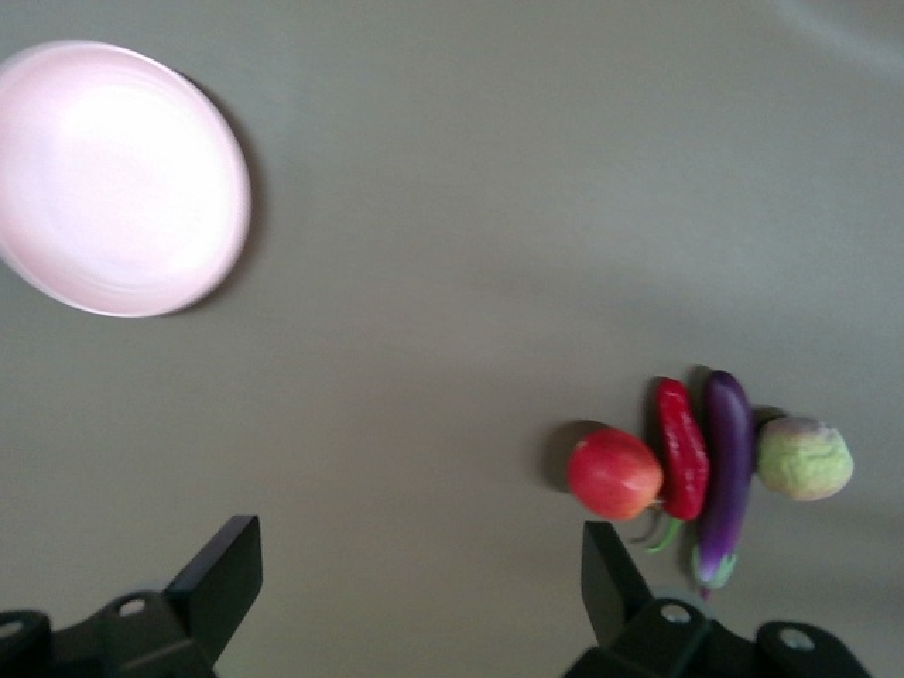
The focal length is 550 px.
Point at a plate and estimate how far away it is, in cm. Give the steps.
Pixel: (127, 194)
Edges: (125, 48), (125, 315)
Span in pixels = 315 − 48 = 267 px
Physical span ≈ 19.5 cm
Distance = focal length × physical span ÷ span in pixels = 550 × 19.5 ÷ 267 = 40.2 cm
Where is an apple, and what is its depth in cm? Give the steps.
Pixel: (616, 473)
Edges: (580, 440), (646, 506)
Span in pixels = √((646 − 580)² + (506 − 440)²) = 93 px
Physical span ≈ 7.6 cm
Distance = focal length × physical span ÷ span in pixels = 550 × 7.6 ÷ 93 = 44.9 cm
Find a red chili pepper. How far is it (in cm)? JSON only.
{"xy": [682, 438], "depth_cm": 47.9}
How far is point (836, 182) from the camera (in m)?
0.475
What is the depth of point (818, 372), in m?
0.523
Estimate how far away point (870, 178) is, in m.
0.477
